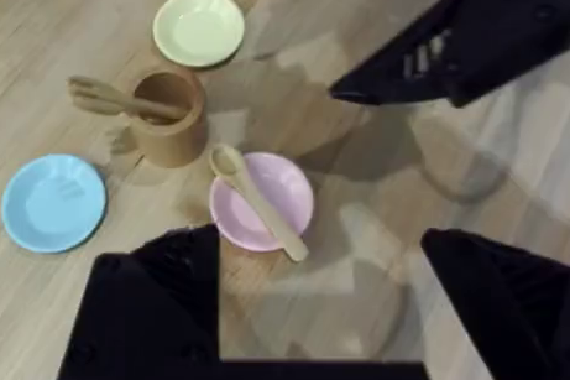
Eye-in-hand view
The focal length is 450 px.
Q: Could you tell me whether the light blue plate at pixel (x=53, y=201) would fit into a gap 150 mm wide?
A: yes
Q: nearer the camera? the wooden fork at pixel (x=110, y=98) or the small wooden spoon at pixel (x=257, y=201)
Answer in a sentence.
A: The wooden fork is the nearer one.
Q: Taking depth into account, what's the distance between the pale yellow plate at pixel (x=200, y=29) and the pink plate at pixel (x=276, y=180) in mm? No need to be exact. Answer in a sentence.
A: The distance is about 158 mm.
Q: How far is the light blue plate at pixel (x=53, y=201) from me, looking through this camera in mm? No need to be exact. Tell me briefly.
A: Depth: 352 mm.
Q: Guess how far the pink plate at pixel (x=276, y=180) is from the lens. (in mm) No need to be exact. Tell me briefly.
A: Estimated at 353 mm.
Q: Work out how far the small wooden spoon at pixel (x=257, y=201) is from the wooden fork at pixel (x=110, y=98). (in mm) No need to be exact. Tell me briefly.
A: Just about 129 mm.
